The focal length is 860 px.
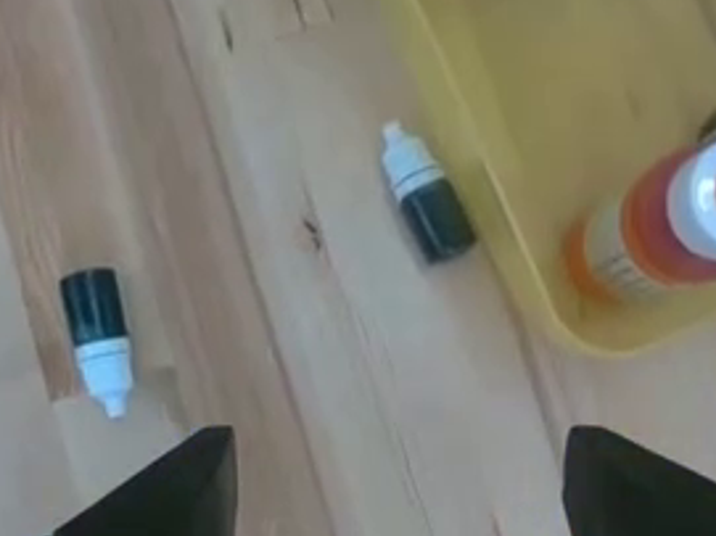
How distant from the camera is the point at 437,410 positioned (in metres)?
0.29

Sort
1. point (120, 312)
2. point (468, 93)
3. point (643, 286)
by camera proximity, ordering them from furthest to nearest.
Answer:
point (468, 93) → point (120, 312) → point (643, 286)

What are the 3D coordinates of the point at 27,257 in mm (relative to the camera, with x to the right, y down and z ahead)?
(-113, -3, 290)

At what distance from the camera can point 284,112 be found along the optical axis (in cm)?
29.8

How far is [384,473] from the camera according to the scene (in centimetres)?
28.3

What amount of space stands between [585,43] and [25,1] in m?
0.20

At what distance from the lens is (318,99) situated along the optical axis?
0.30 m

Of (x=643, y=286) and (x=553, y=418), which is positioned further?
(x=553, y=418)

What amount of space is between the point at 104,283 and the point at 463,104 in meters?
0.14

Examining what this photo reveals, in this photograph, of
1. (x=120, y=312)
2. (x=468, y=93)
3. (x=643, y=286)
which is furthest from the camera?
(x=468, y=93)

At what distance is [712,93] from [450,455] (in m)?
0.15

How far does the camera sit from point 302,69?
0.30 meters

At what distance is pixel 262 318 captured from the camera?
0.29 m

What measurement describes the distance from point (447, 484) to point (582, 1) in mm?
172

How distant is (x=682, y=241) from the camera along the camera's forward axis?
0.21 metres

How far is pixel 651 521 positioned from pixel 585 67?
0.24 meters

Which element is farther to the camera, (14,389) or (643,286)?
(14,389)

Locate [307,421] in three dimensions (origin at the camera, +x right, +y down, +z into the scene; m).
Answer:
(-0.017, 0.051, 0.284)

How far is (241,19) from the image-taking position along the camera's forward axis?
0.993ft

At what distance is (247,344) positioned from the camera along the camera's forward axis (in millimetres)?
287

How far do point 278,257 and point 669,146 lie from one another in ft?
0.45

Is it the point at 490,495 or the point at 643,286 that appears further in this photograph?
the point at 490,495

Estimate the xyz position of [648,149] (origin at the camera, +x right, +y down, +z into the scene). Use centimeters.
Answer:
(9.8, -4.0, 29.8)
